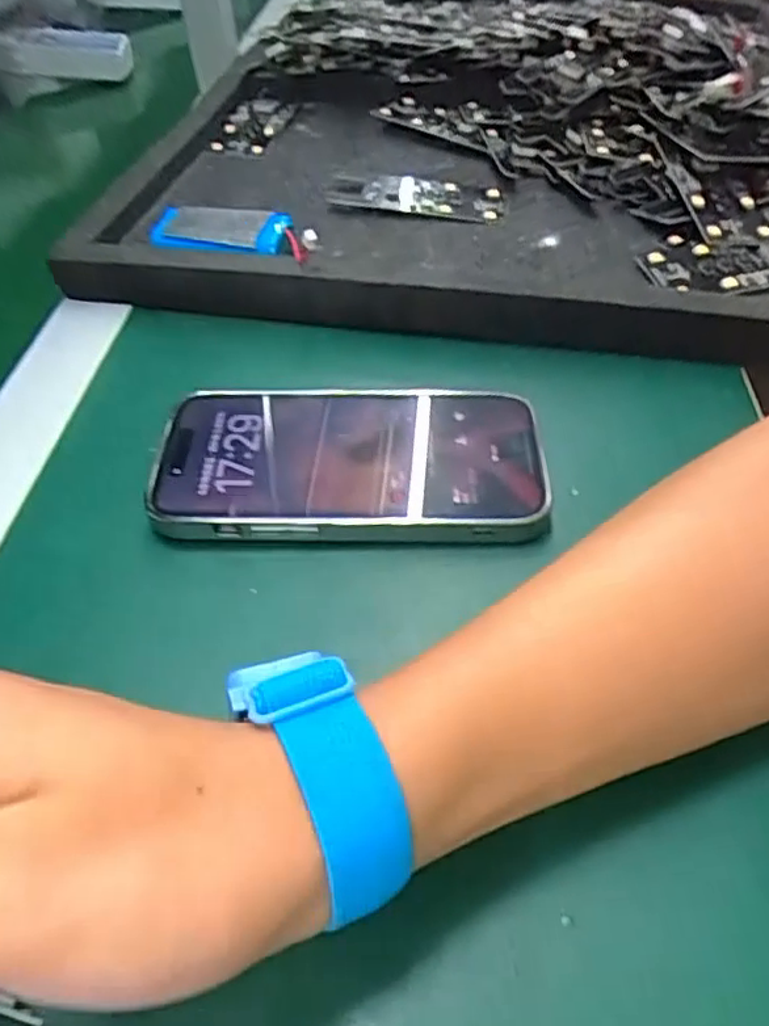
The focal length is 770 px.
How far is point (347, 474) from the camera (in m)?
0.30
